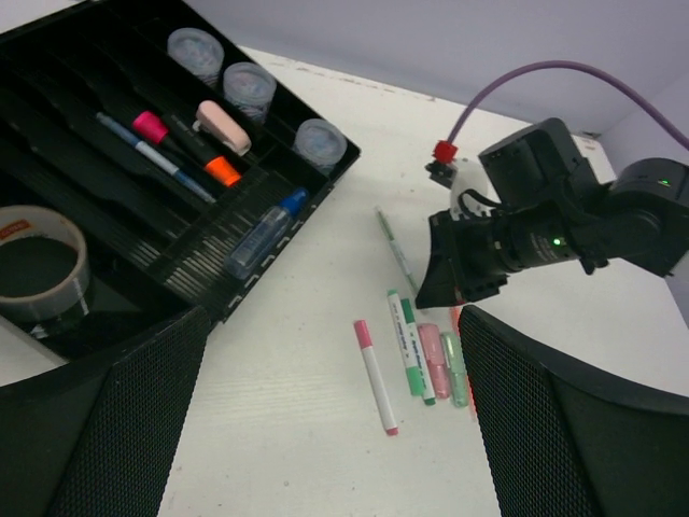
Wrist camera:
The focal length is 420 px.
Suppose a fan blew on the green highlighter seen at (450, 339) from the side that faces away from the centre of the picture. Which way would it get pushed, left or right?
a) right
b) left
b
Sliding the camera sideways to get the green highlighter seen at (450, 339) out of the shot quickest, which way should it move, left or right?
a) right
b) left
b
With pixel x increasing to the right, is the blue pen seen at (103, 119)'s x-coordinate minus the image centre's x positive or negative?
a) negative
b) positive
a
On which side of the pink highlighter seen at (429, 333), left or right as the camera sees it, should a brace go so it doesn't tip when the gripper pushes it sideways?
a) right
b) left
a
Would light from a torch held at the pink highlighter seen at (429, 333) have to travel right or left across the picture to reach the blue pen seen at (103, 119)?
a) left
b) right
a
